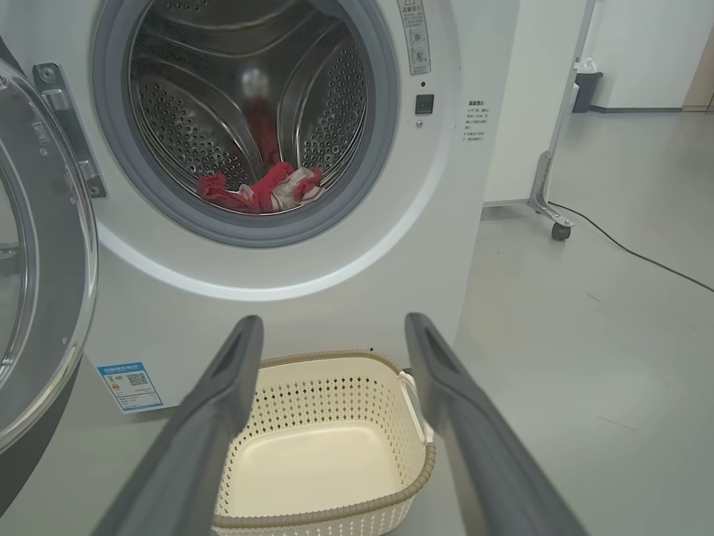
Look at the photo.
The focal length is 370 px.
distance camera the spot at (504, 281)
Measured from the camera, the spot at (504, 281) is 92.6 centimetres away.
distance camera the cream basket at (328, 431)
Measured from the camera, the cream basket at (328, 431) is 53.9 centimetres away.
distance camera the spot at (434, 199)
Measured from the camera, the spot at (434, 199) is 46.0 centimetres away.
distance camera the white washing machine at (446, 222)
Measured from the camera, the white washing machine at (446, 222) is 48.3 centimetres away.
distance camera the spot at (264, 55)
Measured from the camera, the spot at (264, 55) is 58.9 centimetres away.
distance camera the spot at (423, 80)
Measured from the camera, the spot at (423, 80) is 39.7 centimetres away.
